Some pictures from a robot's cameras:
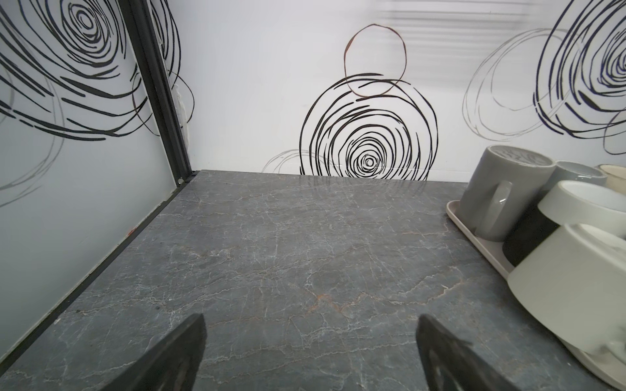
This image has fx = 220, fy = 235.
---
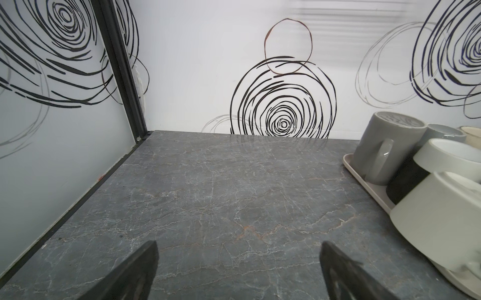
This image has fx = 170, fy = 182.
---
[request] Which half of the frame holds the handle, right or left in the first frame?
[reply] right
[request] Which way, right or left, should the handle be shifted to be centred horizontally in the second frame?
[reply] left
